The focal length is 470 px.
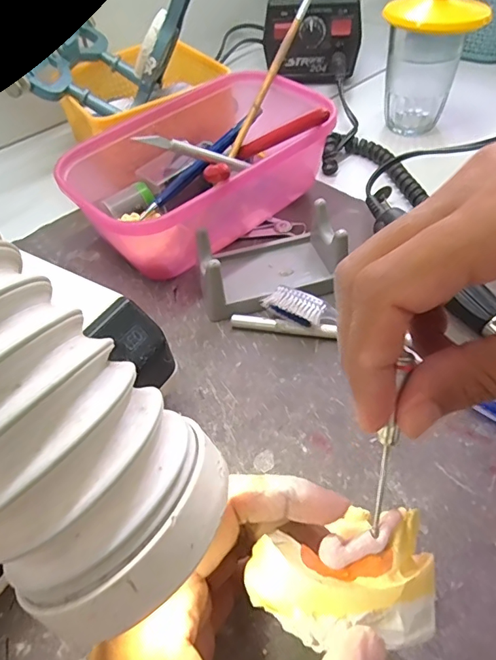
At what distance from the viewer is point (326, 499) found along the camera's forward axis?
0.158m

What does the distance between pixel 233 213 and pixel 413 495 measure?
0.227 meters

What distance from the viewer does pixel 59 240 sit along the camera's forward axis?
0.369 metres

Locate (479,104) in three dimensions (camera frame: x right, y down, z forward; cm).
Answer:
(23.4, -22.8, 47.2)

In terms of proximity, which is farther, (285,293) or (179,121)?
(179,121)

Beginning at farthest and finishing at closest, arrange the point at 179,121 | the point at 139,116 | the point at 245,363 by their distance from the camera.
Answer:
the point at 179,121 > the point at 139,116 > the point at 245,363

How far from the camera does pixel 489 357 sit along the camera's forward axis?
137mm

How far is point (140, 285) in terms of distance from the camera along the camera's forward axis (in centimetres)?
33.0

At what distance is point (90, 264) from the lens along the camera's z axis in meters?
0.346

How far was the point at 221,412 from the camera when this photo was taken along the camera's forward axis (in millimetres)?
260

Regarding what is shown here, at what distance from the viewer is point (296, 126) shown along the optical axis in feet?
1.082

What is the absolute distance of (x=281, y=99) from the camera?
38.6cm

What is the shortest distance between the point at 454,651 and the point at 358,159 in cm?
37.4

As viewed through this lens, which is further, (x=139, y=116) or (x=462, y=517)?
(x=139, y=116)

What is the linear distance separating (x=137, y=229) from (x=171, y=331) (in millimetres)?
67

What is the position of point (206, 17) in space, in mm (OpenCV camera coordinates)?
(-58, -434, 649)

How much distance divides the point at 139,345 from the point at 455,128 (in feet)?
1.285

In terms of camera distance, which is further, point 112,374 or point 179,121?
point 179,121

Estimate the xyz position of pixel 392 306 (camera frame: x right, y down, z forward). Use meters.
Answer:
(0.039, -0.006, 0.126)

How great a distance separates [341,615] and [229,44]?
2.185 feet

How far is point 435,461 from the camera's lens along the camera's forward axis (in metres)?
0.235

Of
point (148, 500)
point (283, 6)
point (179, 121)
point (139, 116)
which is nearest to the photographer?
point (148, 500)

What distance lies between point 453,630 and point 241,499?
0.114 meters
